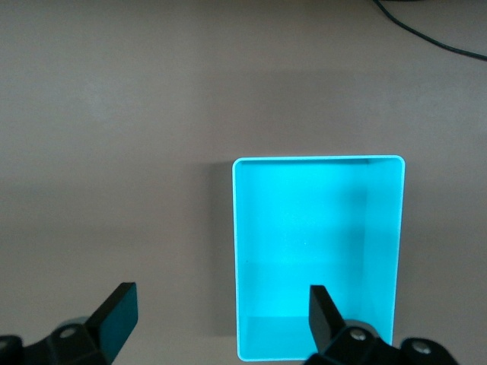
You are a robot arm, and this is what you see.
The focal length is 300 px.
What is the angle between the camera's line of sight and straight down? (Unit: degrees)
about 8°

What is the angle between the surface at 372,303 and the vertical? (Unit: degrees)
about 4°

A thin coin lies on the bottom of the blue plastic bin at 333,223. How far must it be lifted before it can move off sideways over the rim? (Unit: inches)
about 4 in

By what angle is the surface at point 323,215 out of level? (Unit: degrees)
about 0°

